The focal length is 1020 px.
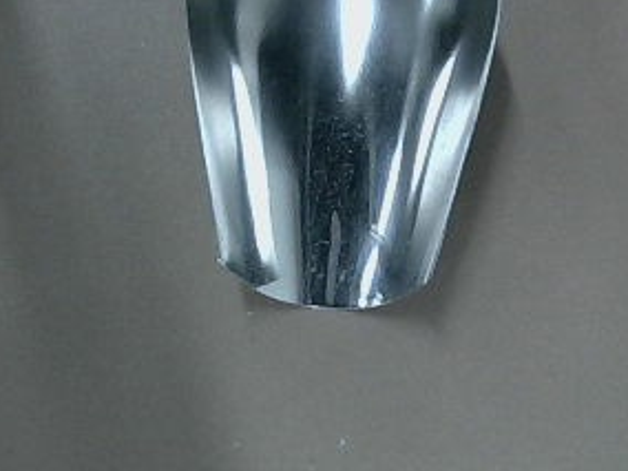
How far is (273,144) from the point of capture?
0.322 metres

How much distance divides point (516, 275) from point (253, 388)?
9.7 cm

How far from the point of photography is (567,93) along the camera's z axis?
344 millimetres

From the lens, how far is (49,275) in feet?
1.159

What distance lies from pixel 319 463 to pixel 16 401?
105mm

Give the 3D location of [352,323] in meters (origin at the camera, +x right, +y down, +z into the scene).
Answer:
(0.013, 0.030, 0.345)

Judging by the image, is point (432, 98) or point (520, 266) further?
point (520, 266)

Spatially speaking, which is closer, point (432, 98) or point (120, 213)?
point (432, 98)

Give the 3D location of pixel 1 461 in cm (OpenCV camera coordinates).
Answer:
(-10.6, 7.7, 35.0)

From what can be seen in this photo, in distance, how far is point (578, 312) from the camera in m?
0.340

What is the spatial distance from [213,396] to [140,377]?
0.026 meters

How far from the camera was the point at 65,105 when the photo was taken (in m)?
0.356

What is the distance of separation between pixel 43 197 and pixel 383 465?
0.147 m

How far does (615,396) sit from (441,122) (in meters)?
0.110

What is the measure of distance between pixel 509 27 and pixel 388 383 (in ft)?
0.420

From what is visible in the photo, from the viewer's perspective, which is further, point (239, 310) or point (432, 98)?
point (239, 310)

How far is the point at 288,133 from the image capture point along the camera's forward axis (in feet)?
1.053

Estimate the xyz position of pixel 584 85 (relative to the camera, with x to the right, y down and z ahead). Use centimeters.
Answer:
(9.2, -5.1, 34.4)

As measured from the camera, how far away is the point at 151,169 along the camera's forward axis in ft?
1.159

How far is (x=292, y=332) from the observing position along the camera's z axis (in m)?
0.346

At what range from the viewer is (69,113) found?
35.6cm
